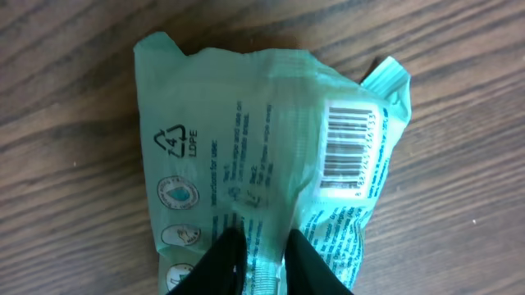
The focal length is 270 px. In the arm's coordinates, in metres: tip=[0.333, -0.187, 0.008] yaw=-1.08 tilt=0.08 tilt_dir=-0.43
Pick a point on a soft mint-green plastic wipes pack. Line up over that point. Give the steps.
Soft mint-green plastic wipes pack: at (271, 136)
Spot straight below the gripper: (261, 242)
Gap right in the picture: about 0.002 m
Gap up in the picture: about 0.042 m
Picture right, in the arm's axes = (cos(yaw), sin(yaw)) = (cos(-1.08), sin(-1.08)) = (0.471, -0.882)
Picture up, in the arm's axes = (-sin(yaw), cos(yaw)) = (0.882, 0.471)
Move = gap right * picture right + gap up * picture up = 0.002 * (0.471, -0.882) + 0.042 * (0.882, 0.471) = (0.038, 0.018) m
Goal = tip + move = (0.333, -0.187) + (0.038, 0.018) = (0.371, -0.169) m
Distance to move = sqrt(0.038^2 + 0.018^2) = 0.042 m
Lined up already (within 0.02 m)? 0.042 >= 0.02, so no
